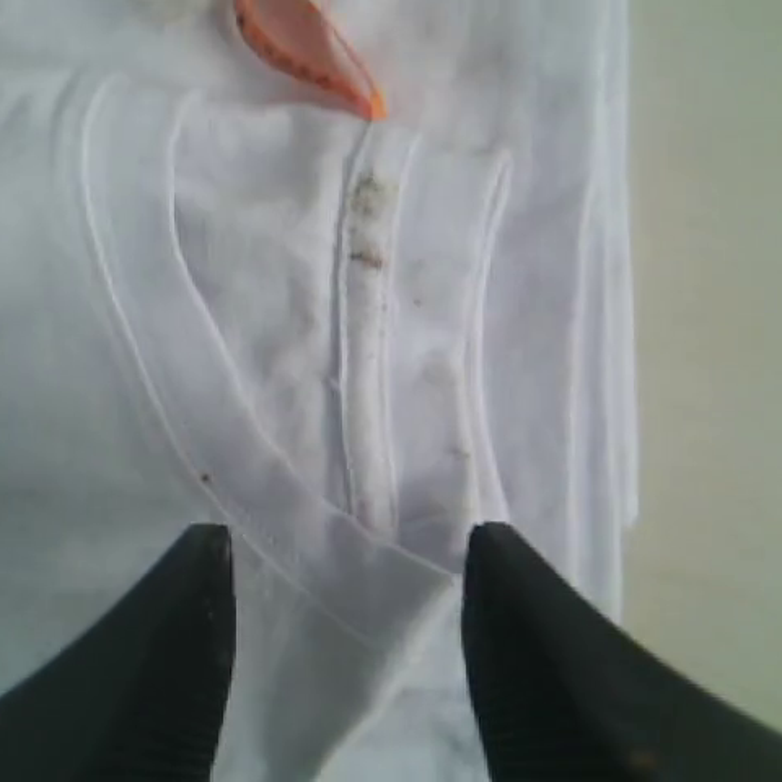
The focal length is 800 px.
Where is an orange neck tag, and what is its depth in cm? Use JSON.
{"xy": [302, 49], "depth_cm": 18.9}
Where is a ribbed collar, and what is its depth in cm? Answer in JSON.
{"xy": [364, 326], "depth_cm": 18.0}
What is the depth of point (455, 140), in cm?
18.1
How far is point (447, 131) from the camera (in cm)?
18.2
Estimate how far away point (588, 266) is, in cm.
17.2
